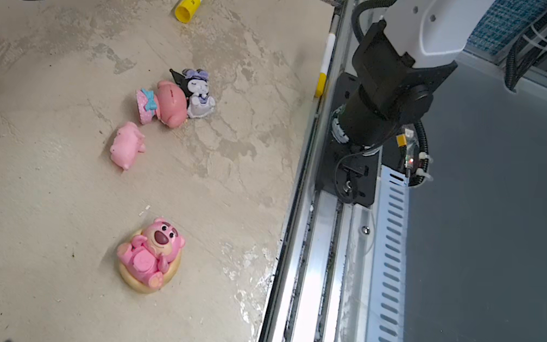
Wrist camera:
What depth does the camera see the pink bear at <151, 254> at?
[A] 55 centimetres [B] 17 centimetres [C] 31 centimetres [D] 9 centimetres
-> C
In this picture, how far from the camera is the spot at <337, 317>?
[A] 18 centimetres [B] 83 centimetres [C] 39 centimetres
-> C
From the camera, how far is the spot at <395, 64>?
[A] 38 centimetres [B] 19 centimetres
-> A
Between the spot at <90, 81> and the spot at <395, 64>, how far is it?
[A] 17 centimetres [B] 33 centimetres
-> B
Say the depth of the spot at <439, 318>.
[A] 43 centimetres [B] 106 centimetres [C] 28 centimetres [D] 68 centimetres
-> A
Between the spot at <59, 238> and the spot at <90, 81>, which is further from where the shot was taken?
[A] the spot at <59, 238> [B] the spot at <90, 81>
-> B
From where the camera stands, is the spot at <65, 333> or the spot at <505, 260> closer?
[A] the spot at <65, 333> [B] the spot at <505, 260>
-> A
